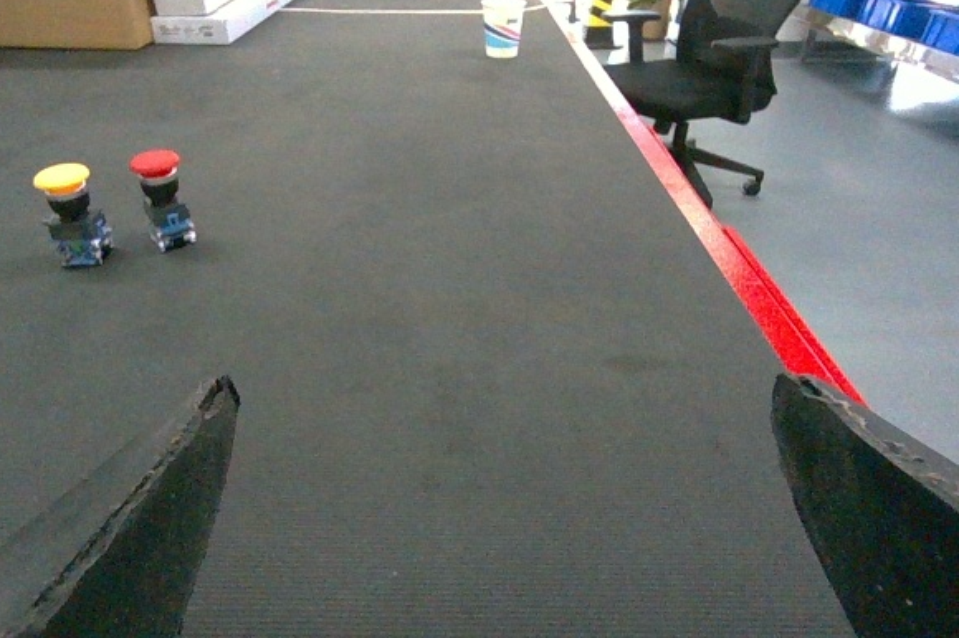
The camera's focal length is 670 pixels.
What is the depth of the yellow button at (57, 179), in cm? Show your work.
Real size: about 4.0 cm
Edges: (33, 183), (87, 175)
Size in pixels = sqrt((87 - 33)^2 + (183 - 175)^2) = 55 px
Depth = focal length * real size / size in pixels = 670 * 4.0 / 55 = 48.7 cm
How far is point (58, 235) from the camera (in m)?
0.53
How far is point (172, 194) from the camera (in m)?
0.55
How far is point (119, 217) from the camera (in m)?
0.62
